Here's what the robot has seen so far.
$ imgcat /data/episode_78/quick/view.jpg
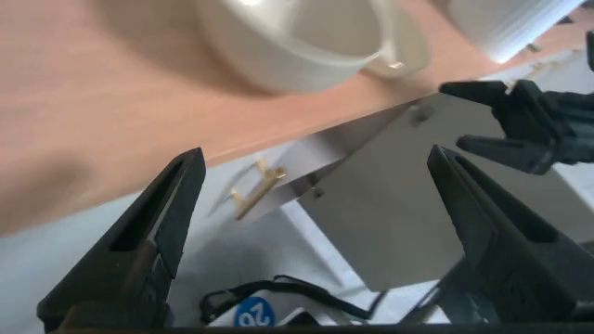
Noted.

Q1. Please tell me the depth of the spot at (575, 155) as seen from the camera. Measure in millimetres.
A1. 260 mm

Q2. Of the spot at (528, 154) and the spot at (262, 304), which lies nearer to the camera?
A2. The spot at (528, 154)

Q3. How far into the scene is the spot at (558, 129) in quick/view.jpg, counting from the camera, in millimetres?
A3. 264 mm

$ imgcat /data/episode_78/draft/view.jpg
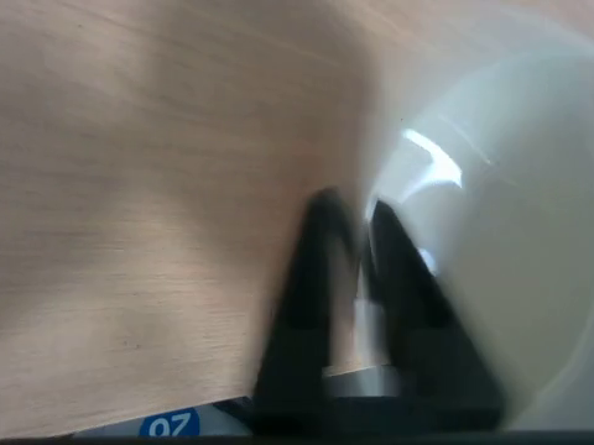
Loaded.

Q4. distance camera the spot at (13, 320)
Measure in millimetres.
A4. 122 mm

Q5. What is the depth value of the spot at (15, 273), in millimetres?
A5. 124 mm

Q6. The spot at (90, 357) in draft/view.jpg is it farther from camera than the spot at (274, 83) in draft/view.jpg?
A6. No

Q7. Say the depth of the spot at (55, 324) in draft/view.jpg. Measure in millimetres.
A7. 128 mm

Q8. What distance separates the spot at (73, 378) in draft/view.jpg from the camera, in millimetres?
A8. 128 mm

